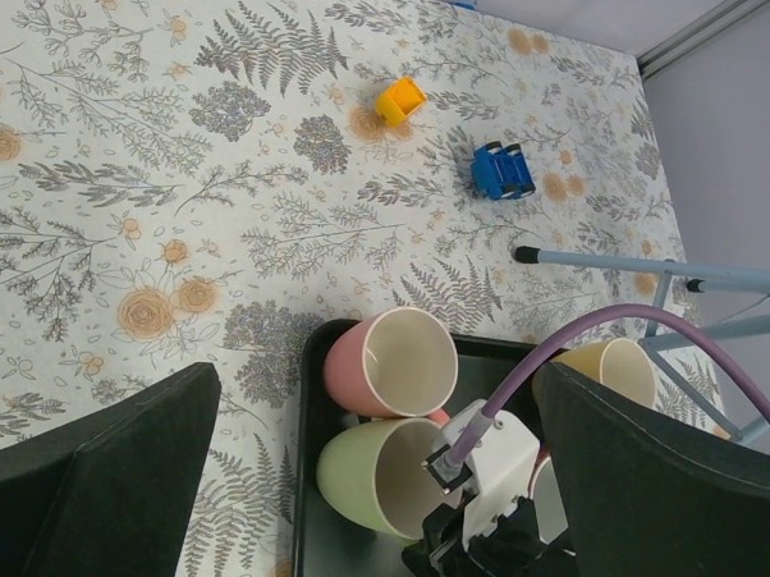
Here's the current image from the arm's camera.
How long is a straight line from the fingertips to the black tray at pixel (x=347, y=559)? Roughly is fine.

0.36 meters away.

How far ahead, along the approach direction, is the pink glazed mug at pixel (x=392, y=358) from the gripper fingers? Roughly is fine.

Estimated 0.18 meters.

